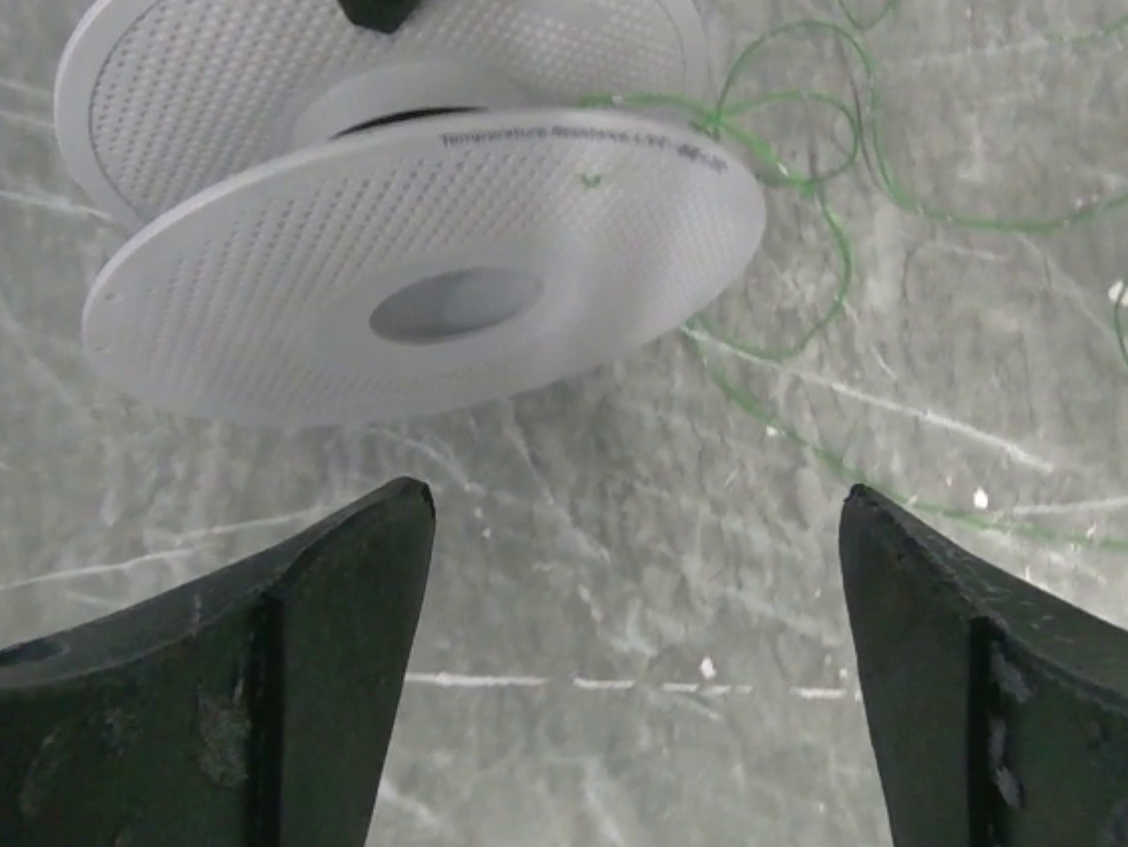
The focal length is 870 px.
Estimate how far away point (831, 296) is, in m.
0.396
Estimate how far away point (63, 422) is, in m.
0.468
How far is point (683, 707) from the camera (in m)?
0.393
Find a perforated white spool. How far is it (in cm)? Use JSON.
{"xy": [591, 199], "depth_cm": 22.1}
